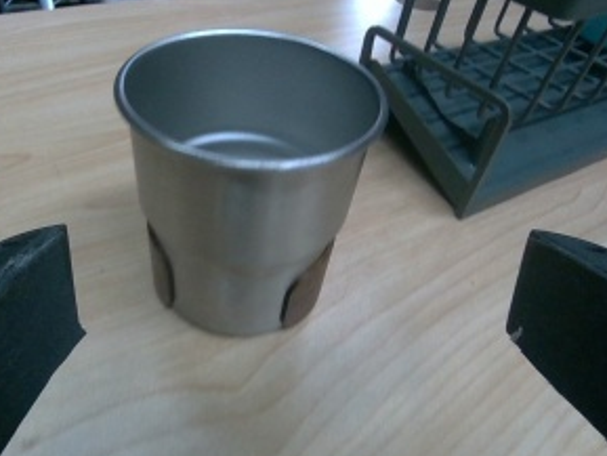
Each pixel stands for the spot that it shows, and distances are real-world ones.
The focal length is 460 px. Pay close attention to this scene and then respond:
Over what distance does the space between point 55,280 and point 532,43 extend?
32.3 centimetres

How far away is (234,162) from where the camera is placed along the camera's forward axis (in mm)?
106

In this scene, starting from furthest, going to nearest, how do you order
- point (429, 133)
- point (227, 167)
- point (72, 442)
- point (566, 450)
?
1. point (429, 133)
2. point (566, 450)
3. point (72, 442)
4. point (227, 167)

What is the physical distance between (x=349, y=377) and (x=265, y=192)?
8.5cm

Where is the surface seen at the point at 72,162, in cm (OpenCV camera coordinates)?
(-11.9, -3.4, 22.4)

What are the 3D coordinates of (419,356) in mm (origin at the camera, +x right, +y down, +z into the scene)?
(42, 48, 176)

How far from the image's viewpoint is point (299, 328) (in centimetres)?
17.6

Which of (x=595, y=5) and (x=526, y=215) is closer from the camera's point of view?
(x=595, y=5)

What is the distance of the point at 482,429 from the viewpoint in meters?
0.160

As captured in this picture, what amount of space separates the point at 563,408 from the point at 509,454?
3.1cm

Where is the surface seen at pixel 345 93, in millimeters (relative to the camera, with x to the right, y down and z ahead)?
(14, -46, 159)

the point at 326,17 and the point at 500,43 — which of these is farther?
the point at 326,17

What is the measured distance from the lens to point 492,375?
0.575ft

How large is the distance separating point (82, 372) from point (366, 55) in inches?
8.10

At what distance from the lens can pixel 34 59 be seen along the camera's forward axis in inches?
11.54

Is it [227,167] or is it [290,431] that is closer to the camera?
[227,167]

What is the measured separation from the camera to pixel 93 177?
0.713 feet

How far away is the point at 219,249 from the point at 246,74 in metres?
0.074

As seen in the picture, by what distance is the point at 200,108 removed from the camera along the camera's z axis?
0.169m

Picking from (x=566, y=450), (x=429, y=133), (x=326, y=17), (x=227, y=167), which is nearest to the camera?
(x=227, y=167)

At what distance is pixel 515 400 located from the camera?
169 mm

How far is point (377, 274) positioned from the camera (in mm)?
201
